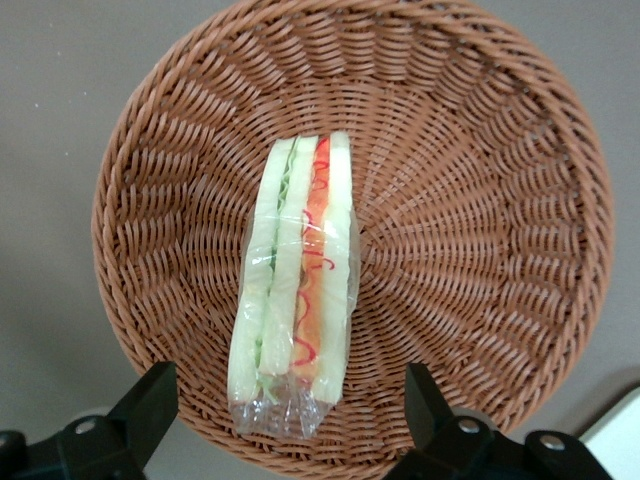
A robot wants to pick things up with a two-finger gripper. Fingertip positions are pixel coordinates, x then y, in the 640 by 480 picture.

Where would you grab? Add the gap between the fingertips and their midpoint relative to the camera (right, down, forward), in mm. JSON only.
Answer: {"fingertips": [[204, 292], [389, 304]], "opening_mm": 88, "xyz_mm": [-13, 25, 182]}

